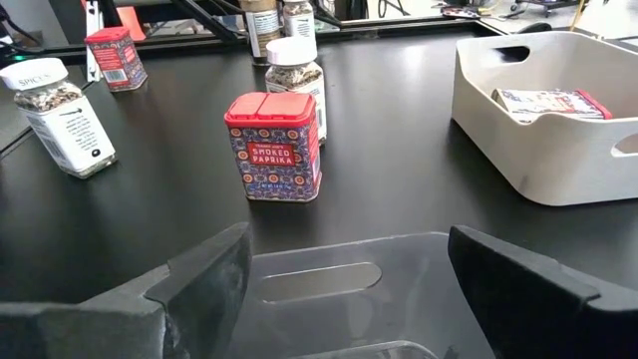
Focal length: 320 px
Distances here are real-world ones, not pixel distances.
Next, the distance between the point at [385, 152] and the point at [329, 120]. Reply in plain English.

approx 9.8 cm

Please compute the straight-line distance between the point at [289, 198] and the point at [267, 220]. Reply in plain English.

Around 2.9 cm.

depth of the point at [267, 220]
Reply in plain English.

28.0 cm or so.

Depth to the point at [613, 49], please. Reply in plain English.

30.8 cm, roughly.

Find the distance between the point at [289, 198] and the camera. Reply in plain English.

The depth is 29.5 cm.

How far away does the point at [191, 262] sit from the point where this was shot? Reply in plain English.

I'd say 7.7 cm.

Find the distance between the point at [385, 152] and the camera. Reply in plain English.

Roughly 35.2 cm.

Is the camera closer to the point at [429, 30] than to the point at [329, 120]? Yes or no?

no

